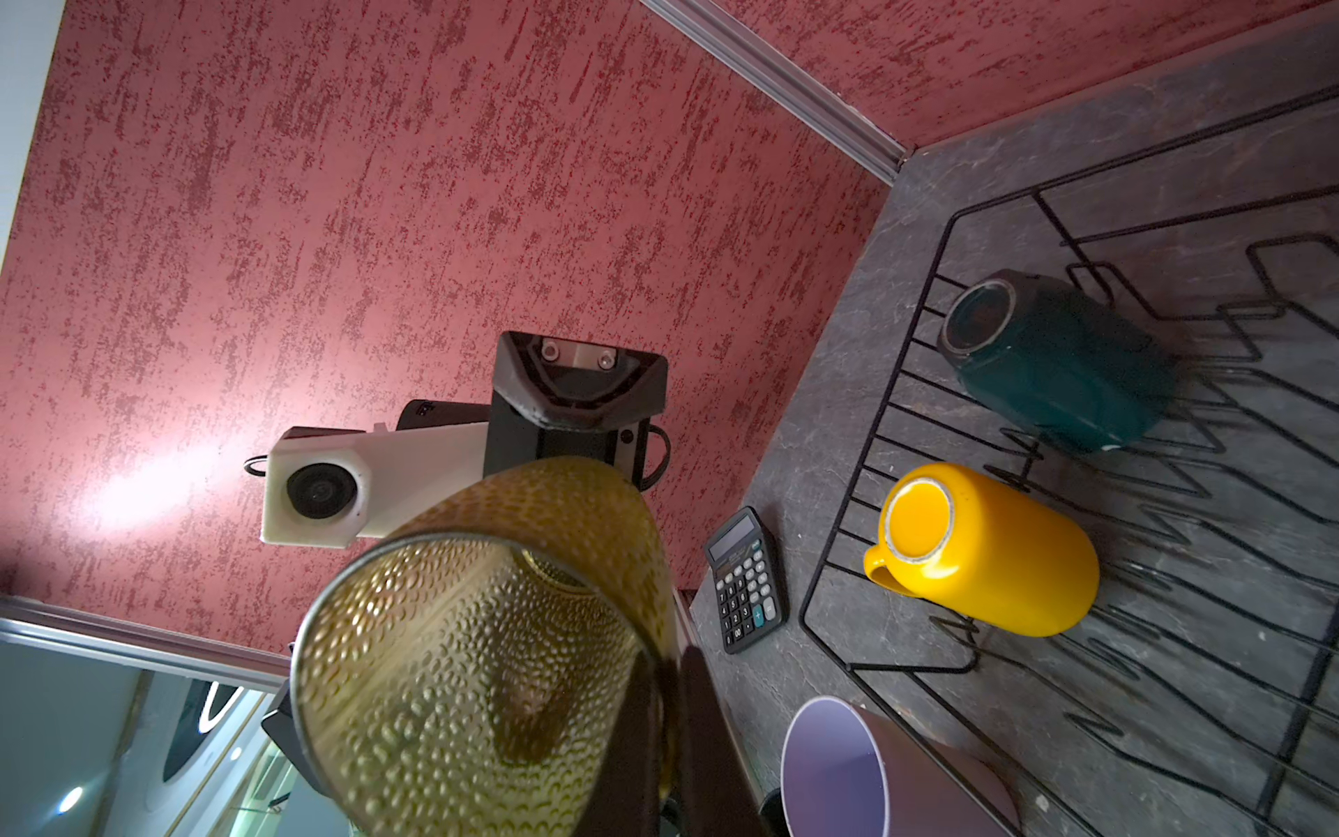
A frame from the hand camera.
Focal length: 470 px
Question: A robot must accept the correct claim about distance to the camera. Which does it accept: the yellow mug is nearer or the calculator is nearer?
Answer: The yellow mug is nearer.

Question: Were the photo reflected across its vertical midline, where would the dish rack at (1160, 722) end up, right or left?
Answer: Left.

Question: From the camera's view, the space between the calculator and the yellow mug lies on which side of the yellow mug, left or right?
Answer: Left.

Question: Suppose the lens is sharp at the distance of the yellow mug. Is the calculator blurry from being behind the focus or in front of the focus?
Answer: Behind the focus.

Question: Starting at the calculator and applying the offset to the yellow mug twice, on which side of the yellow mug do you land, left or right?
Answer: Right.

